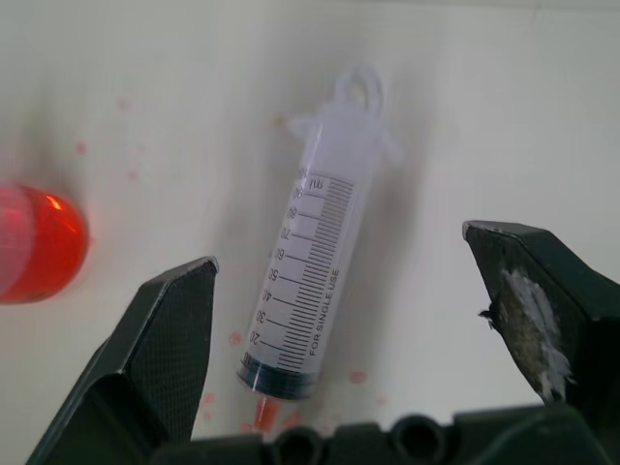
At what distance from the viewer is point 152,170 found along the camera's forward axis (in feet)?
0.675

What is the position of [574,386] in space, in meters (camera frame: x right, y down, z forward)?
(0.043, 0.025, 0.061)

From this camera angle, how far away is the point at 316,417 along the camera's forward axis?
0.171 metres

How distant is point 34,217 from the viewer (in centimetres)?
17.7

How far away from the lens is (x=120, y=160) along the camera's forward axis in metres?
0.210

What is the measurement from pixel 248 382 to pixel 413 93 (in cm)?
15.5

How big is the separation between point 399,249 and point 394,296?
2.2cm

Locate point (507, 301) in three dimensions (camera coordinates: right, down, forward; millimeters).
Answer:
(43, 15, 81)

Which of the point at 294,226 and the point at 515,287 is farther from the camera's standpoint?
the point at 294,226

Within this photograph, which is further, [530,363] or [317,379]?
[317,379]

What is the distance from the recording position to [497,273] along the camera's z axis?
0.277 feet

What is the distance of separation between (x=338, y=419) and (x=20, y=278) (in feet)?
0.524

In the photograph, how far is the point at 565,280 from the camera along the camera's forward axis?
0.063m

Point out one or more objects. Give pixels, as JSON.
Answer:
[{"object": "large clear plastic syringe", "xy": [320, 271]}]

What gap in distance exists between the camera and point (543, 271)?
0.219 ft

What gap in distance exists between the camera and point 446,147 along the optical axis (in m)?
0.180

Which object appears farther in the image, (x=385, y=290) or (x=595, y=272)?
(x=385, y=290)
